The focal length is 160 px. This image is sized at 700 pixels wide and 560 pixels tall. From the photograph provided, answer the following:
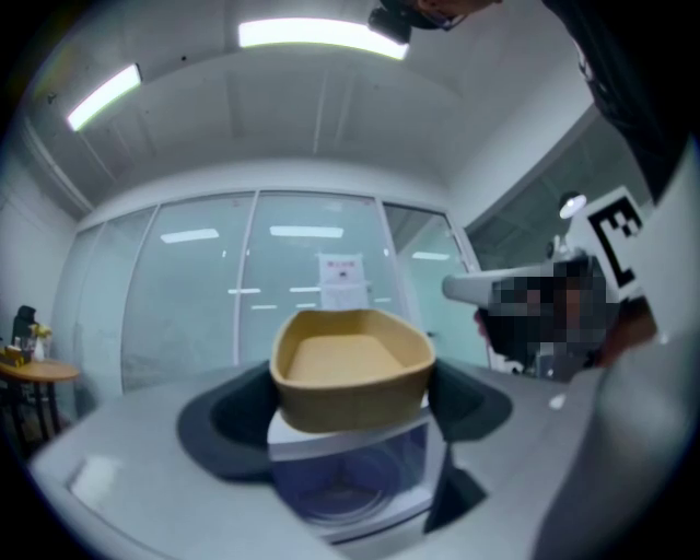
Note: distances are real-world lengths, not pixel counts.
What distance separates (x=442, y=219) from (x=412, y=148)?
125.7 cm

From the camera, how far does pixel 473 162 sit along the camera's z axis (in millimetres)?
1407

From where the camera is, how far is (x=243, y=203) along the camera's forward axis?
112.9cm

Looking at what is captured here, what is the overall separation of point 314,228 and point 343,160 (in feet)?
3.529

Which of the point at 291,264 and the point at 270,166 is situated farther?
the point at 270,166

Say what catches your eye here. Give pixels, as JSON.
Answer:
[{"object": "container", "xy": [351, 370]}]

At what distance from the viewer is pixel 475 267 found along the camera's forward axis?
146.1cm

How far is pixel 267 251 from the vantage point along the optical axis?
1036 millimetres

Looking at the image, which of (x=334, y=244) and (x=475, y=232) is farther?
(x=475, y=232)

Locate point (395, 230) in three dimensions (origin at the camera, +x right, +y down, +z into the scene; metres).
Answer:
(0.488, -0.561, 1.744)

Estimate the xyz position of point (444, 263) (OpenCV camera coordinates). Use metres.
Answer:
(0.988, -0.189, 1.605)

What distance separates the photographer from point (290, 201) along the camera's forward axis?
123.2cm

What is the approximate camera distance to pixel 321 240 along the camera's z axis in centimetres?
116.2

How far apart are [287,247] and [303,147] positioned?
142.2cm

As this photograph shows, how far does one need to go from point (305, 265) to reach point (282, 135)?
6.077 ft

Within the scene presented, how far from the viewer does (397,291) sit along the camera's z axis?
114.4cm

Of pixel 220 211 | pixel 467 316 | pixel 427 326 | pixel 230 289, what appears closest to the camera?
pixel 230 289

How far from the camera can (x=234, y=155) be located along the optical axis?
130.8 cm
